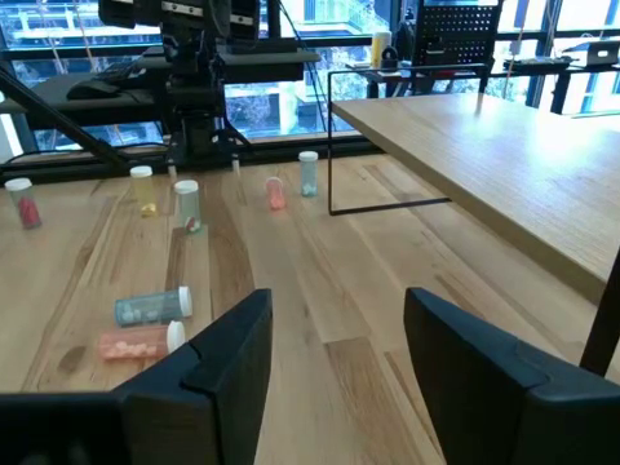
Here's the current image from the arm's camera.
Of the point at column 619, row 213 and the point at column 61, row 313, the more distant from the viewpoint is the point at column 61, row 313.
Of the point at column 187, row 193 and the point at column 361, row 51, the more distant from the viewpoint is the point at column 361, row 51.
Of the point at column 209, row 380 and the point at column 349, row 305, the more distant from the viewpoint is the point at column 349, row 305.
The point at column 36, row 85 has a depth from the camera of 1123 millimeters.
